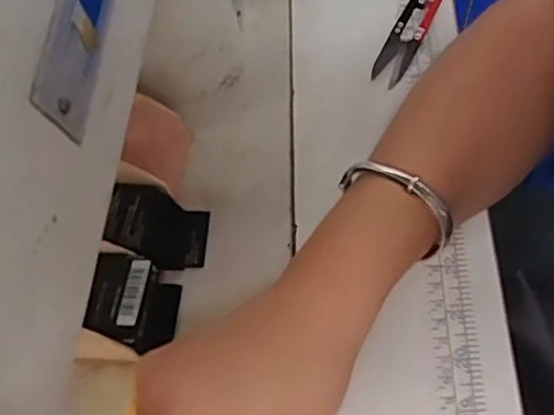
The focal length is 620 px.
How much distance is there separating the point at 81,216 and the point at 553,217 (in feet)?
3.27

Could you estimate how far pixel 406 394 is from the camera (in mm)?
310

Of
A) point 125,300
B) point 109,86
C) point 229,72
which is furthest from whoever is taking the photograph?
point 229,72

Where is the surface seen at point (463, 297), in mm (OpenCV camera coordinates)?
(100, 48, 326)

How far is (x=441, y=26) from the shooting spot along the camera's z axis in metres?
0.40

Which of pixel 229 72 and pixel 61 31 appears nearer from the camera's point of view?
pixel 61 31

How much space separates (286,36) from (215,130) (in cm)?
8.7

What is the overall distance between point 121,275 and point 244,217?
8.1 centimetres

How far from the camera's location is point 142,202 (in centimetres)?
35.1

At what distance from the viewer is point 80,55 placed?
18.9 cm

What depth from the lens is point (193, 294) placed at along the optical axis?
34.5 cm

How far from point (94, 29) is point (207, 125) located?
20.0 cm

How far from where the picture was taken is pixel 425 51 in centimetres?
39.7

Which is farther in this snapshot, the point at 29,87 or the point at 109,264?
the point at 109,264

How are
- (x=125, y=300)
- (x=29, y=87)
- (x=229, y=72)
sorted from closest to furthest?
(x=29, y=87) < (x=125, y=300) < (x=229, y=72)

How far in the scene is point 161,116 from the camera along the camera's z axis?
369 millimetres

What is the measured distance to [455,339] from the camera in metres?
0.32

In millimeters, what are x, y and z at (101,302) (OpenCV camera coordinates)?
(-85, 46, 313)

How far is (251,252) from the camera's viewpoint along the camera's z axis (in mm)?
355

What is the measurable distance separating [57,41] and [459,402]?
0.24m

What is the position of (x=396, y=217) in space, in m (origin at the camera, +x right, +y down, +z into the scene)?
(0.055, 0.005, 0.281)

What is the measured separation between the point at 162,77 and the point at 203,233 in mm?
95

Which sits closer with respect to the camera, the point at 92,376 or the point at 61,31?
the point at 61,31
